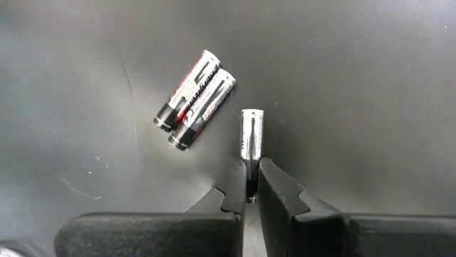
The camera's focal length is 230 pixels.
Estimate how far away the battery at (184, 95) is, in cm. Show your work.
True size: about 4.5 cm
Edge pixels: (161, 128), (214, 55)
Size in pixels = sqrt((214 - 161)^2 + (128 - 55)^2) = 90 px
Depth = focal length * true size / size in pixels = 230 * 4.5 / 90 = 11.5 cm
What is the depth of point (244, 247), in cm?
12.0
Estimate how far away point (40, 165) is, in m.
0.13
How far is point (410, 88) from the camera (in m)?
0.12
